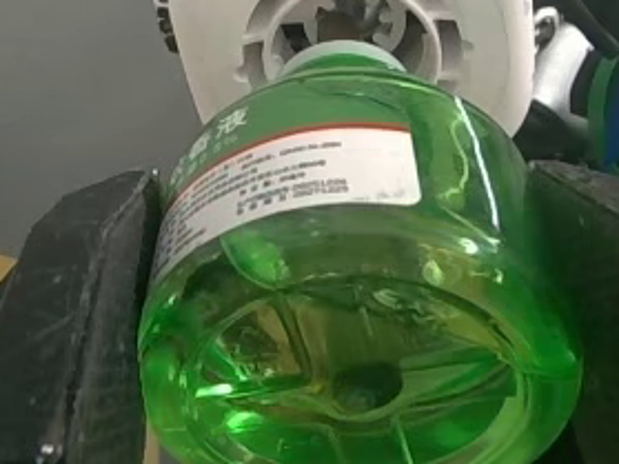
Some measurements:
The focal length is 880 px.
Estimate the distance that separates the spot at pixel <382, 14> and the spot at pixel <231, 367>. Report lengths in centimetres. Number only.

6.2

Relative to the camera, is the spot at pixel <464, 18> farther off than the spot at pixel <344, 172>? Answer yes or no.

Yes

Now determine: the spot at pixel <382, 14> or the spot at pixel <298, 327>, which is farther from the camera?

spot at pixel <382, 14>

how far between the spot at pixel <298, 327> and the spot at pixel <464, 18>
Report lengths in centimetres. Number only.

5.9

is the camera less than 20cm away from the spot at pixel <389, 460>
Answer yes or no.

Yes

